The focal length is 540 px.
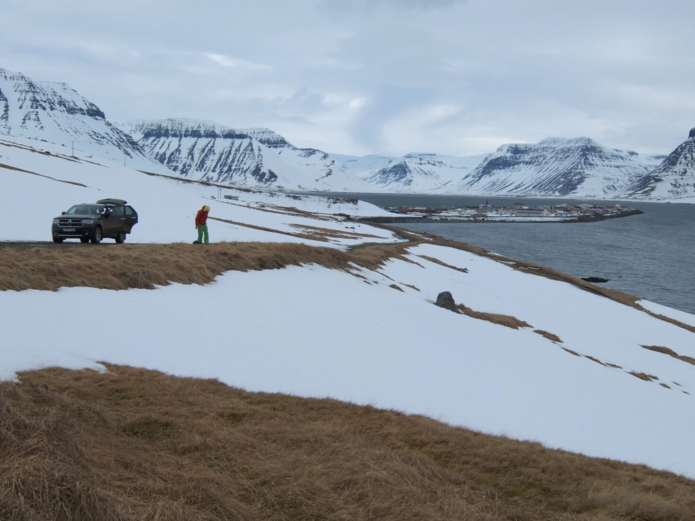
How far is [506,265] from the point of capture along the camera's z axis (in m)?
54.4

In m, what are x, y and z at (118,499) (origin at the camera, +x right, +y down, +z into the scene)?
(-2.28, 2.37, 5.34)

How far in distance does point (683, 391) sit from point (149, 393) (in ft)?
82.7

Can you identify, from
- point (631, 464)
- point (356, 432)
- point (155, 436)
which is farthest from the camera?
point (631, 464)

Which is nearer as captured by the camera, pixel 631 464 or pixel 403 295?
pixel 631 464

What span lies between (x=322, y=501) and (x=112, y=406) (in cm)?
409

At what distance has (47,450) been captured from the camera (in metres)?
5.49

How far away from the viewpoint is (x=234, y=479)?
6573 mm

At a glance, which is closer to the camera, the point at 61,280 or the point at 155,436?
the point at 155,436

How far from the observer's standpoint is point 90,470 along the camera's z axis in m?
5.72

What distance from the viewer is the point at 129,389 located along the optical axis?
951 centimetres

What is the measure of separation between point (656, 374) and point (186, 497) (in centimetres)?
2782

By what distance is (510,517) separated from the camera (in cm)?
684

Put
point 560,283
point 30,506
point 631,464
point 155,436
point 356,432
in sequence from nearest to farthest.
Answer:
point 30,506, point 155,436, point 356,432, point 631,464, point 560,283

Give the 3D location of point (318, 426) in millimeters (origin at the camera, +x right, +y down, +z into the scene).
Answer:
(-484, 2809, 9110)

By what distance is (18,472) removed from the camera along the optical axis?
4.77m

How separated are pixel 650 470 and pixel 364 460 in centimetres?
699

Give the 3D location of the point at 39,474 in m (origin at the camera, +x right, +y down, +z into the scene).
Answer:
(-2.80, 1.94, 4.89)

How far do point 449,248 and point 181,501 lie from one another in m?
55.6

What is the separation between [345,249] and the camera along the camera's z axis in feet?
148

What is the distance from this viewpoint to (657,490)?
9004 mm

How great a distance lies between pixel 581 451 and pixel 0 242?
23528mm

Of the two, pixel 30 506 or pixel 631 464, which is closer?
pixel 30 506
